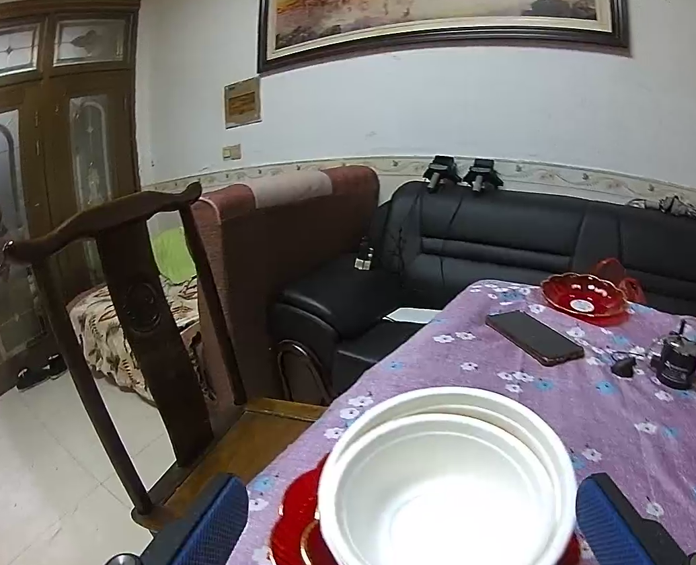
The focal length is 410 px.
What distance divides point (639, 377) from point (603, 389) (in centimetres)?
7.5

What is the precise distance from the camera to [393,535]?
8.69 inches

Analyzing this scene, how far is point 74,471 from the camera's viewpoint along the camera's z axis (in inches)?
53.99

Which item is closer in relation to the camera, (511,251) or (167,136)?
(511,251)

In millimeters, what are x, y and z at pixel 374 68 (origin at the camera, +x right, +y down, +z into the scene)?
(93, -1079, 1876)

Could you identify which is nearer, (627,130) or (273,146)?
(627,130)

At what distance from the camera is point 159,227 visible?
2991 millimetres

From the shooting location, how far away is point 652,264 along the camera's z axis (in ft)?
4.040

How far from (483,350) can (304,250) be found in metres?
1.148

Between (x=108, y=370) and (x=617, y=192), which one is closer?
(x=617, y=192)

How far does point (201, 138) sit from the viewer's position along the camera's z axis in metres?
2.619

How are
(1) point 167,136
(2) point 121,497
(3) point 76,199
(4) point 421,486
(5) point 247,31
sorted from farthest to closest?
(1) point 167,136 > (3) point 76,199 > (5) point 247,31 > (2) point 121,497 > (4) point 421,486

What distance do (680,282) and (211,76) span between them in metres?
2.826

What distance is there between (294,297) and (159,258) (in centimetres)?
144.7

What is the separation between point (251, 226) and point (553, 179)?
4.096ft

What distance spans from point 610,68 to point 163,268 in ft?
8.503

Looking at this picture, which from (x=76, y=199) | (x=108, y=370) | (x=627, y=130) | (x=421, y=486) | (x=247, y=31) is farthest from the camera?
(x=76, y=199)

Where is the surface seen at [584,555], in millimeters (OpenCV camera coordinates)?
(172, 198, 218)

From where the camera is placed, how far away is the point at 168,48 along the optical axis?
2.562m

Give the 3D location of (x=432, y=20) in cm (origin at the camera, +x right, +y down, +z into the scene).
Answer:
(33.1, -126.6, 165.0)

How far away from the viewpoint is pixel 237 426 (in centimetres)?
84.7

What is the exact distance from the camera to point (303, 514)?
259 millimetres

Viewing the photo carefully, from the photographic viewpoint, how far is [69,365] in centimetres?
52.0
